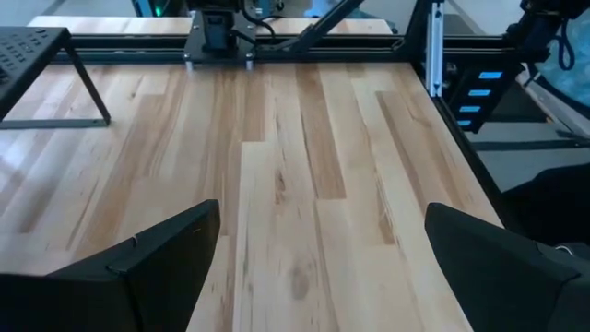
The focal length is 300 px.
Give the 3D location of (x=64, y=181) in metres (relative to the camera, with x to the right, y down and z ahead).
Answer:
(-0.289, 0.016, 0.368)

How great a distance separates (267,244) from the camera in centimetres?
32.7

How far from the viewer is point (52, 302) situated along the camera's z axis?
0.138 feet

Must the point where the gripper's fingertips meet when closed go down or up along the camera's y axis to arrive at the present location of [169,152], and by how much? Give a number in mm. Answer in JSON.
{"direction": "up", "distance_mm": 41}

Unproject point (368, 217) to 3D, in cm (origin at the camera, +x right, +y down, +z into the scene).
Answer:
(8.5, 5.8, 35.5)

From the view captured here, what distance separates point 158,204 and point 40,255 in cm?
12.2

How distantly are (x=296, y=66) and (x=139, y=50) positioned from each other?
290mm

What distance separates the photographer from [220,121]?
17.73 inches

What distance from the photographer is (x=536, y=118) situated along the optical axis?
1766mm

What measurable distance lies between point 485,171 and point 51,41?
21.71 inches

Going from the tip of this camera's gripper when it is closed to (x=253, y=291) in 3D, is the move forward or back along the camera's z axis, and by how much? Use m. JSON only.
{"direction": "forward", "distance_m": 0.185}

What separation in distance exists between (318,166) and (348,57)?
27.3 cm

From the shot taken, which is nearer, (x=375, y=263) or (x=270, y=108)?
(x=375, y=263)

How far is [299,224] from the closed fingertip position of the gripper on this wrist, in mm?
239

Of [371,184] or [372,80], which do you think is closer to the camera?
[371,184]

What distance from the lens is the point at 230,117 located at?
45.6 cm

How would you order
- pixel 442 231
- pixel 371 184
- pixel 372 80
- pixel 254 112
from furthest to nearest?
pixel 372 80, pixel 254 112, pixel 371 184, pixel 442 231

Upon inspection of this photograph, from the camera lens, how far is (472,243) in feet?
0.268

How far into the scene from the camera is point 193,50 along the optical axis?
528 millimetres

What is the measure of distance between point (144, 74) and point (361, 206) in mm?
432

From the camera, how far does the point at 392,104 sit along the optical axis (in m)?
0.493

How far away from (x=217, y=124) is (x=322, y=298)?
286mm

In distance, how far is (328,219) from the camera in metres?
0.351

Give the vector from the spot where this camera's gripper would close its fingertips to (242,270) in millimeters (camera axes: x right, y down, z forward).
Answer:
(-66, 86, 198)

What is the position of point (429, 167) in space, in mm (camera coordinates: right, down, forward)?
(182, -2, 410)

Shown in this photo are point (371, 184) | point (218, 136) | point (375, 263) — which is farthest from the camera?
point (218, 136)

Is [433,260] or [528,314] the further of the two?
[433,260]
